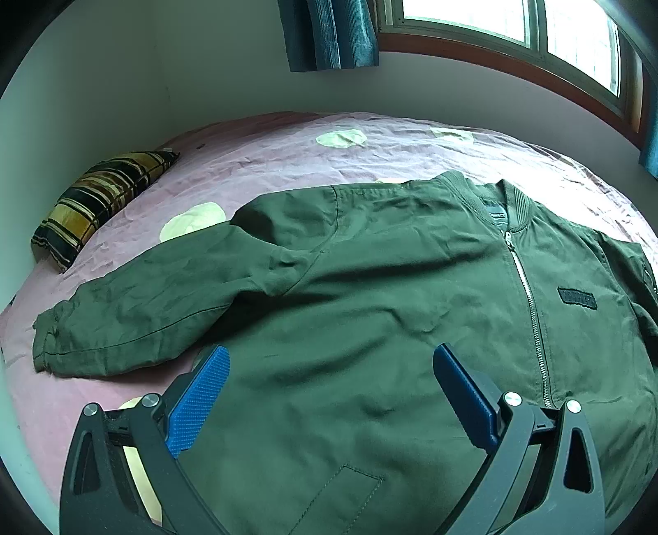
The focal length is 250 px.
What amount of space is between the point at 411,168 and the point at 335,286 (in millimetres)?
284

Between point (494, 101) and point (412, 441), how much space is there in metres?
0.884

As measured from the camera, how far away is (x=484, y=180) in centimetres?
35.6

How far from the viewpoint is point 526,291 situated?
0.673 ft

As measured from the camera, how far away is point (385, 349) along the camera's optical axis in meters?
0.181

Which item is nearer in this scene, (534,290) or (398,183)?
(534,290)

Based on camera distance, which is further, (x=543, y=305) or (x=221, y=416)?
(x=543, y=305)

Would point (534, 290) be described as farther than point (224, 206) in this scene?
No

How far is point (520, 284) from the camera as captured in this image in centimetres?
21.2

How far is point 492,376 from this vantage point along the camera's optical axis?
15.5 cm

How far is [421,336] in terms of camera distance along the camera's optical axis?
0.187 meters

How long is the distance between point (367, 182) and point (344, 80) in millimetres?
557

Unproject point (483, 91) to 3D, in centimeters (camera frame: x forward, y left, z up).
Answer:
(51.3, -46.6, 56.7)

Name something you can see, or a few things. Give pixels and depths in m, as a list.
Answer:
- green jacket [370,328]: 0.192 m

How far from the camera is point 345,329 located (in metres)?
0.192

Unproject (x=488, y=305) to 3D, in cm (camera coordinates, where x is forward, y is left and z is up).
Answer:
(20.0, -14.5, -2.7)

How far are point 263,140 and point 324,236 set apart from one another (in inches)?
15.24

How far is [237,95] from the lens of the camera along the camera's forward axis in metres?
0.688
